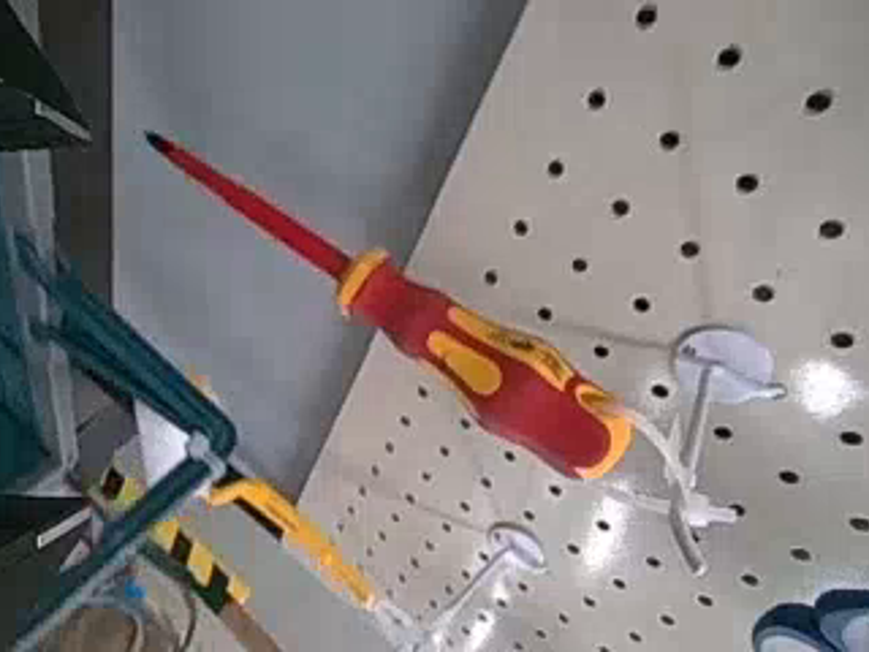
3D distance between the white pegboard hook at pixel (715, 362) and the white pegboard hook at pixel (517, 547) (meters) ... 0.170
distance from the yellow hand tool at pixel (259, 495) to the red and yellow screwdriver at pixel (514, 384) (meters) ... 0.194
